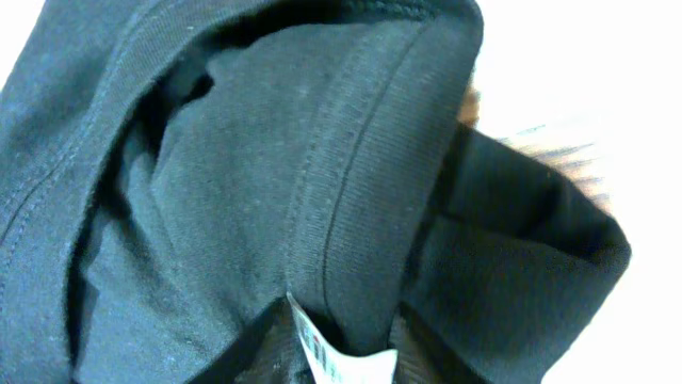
Measured at the fingertips, my distance to the white label at (340, 366) is 0.015 meters.
